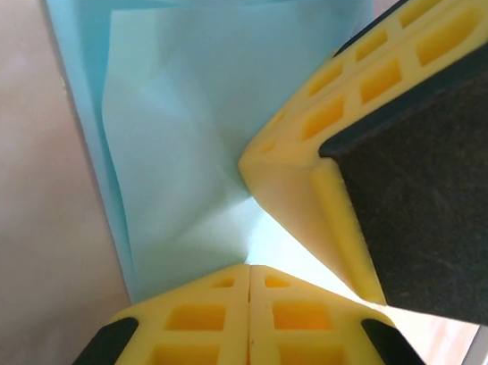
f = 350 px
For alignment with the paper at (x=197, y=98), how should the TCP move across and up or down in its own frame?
Left 12 millimeters, up 48 millimeters
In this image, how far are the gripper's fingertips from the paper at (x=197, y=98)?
About 50 millimeters
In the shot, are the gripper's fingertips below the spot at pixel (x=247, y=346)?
No
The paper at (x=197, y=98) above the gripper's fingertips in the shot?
Yes
